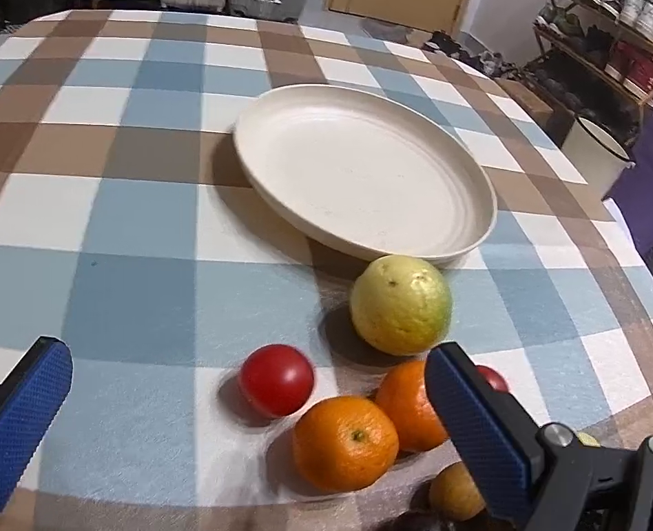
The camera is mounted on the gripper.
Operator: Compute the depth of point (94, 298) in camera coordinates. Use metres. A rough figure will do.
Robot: I'd estimate 0.20 m.
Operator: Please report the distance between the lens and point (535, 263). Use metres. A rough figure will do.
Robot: That's 0.32 m.
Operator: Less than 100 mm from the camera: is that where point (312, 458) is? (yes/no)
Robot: No.
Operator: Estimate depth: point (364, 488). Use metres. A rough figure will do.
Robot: It's 0.16 m away.
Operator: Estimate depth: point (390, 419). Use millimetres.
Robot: Roughly 179 mm.
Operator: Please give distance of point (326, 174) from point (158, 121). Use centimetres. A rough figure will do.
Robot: roughly 14 cm
